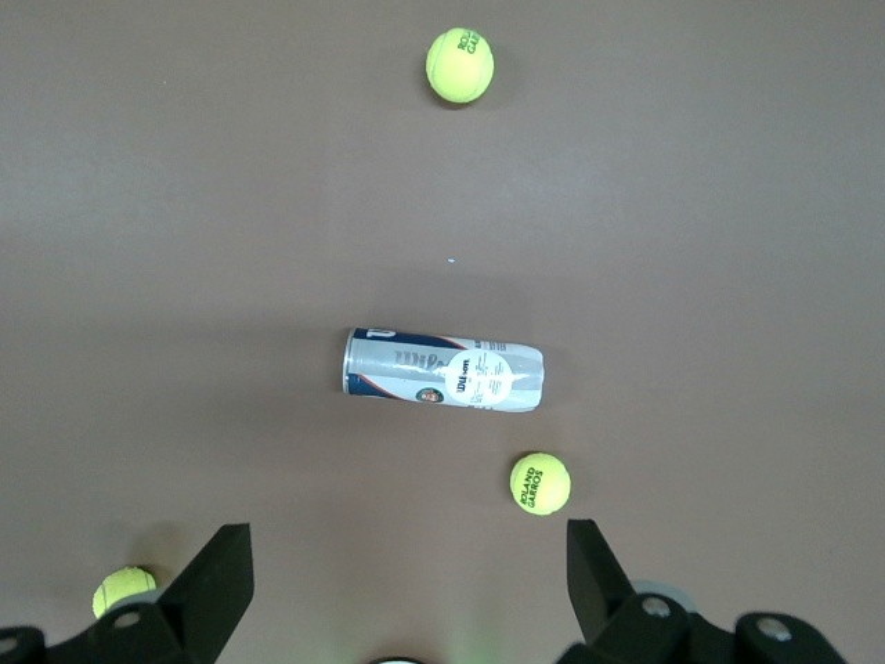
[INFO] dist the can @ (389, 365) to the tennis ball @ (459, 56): 0.314 meters
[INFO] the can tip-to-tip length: 0.209 meters
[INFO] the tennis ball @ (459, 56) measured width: 0.066 meters
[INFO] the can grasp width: 0.071 meters
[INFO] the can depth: 0.556 meters
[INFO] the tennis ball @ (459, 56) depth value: 0.518 meters
